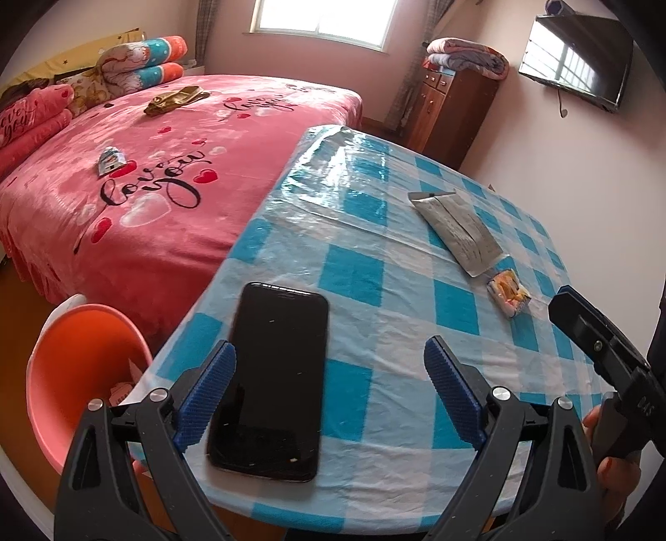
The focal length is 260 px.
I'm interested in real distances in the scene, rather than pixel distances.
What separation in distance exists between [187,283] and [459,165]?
72.69 inches

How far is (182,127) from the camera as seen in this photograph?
0.62 meters

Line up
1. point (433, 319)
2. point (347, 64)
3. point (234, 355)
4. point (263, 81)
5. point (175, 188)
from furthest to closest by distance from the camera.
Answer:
1. point (347, 64)
2. point (263, 81)
3. point (175, 188)
4. point (433, 319)
5. point (234, 355)

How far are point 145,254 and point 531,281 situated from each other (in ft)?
1.92

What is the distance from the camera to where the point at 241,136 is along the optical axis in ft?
1.95

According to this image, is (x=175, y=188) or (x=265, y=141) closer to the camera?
(x=175, y=188)

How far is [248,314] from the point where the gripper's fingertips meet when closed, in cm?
7.0

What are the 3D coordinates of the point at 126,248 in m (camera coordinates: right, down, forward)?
(-0.310, -0.036, 0.298)

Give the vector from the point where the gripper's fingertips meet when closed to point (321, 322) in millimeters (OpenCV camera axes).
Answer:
(-5, 2, 53)

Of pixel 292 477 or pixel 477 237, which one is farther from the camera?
pixel 477 237

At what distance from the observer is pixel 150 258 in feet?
0.98

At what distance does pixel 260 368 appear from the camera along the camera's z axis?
0.495 feet

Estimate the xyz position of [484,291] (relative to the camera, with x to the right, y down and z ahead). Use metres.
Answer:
(0.185, 0.023, 0.263)

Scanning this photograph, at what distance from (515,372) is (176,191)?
1.924 ft

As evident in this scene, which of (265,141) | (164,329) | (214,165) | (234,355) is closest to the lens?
(234,355)

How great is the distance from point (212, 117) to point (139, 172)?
382 millimetres

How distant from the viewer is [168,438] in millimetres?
48

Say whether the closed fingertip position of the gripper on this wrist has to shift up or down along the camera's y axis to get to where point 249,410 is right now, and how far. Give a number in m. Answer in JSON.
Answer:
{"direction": "down", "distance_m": 0.049}

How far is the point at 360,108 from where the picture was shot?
1.41 m

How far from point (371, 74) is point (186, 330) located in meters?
2.79

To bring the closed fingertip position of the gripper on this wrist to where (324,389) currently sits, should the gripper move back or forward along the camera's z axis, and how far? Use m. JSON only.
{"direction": "forward", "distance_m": 0.023}

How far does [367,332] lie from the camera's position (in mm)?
195

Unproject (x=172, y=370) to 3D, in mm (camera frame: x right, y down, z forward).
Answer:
(-107, 67, 140)

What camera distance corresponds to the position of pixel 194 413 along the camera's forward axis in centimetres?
6.8

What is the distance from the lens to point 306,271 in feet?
0.71

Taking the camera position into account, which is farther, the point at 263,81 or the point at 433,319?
the point at 263,81

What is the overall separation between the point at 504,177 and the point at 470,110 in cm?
59.3
